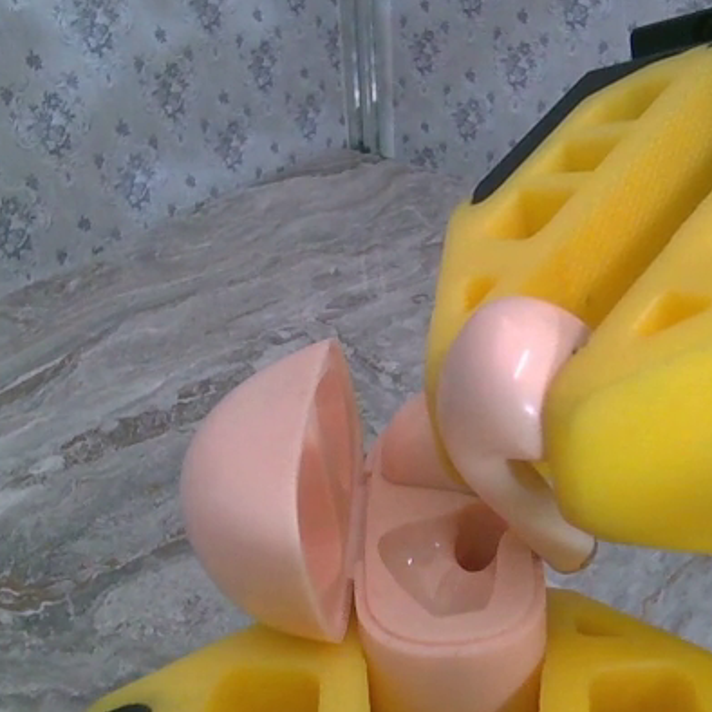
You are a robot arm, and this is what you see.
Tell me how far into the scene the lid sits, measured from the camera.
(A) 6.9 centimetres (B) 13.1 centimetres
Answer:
(A)
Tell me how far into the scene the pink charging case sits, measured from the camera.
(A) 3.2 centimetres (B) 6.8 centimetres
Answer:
(B)
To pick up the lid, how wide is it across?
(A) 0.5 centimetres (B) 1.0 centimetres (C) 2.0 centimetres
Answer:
(C)
